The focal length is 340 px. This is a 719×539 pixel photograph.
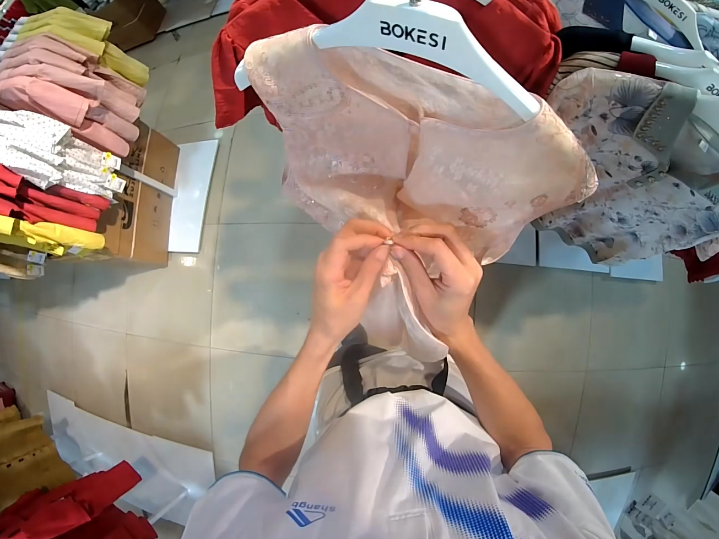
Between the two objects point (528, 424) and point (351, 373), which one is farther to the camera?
point (351, 373)

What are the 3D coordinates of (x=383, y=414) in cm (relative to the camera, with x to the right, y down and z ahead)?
(3.0, 18.1, 39.6)

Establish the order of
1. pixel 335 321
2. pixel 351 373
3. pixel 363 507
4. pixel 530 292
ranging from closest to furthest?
pixel 363 507, pixel 335 321, pixel 351 373, pixel 530 292

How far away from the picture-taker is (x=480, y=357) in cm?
35.6

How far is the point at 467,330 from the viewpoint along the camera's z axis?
353mm

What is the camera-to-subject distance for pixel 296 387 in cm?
35.7

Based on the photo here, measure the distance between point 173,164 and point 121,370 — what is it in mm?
1216

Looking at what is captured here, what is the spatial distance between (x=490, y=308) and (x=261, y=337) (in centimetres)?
104.8

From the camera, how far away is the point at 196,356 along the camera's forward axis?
1528 mm

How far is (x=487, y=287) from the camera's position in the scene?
4.786ft

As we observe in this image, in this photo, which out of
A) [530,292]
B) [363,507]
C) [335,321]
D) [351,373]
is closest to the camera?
[363,507]

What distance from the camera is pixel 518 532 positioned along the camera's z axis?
7.34 inches

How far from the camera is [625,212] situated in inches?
19.94

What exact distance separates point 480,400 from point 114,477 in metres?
1.228

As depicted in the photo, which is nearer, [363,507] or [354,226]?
[363,507]

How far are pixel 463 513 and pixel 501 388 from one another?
0.563ft

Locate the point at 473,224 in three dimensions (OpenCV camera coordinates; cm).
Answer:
(13.1, -5.3, 37.3)

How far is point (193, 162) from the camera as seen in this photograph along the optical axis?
5.343 ft

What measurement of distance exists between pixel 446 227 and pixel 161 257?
5.296 feet

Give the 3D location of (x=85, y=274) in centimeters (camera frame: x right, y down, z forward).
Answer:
(-172.9, -0.9, 162.8)

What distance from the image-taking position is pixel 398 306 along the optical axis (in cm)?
36.7

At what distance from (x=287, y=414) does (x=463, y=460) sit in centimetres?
20.6

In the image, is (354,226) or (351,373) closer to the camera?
(354,226)
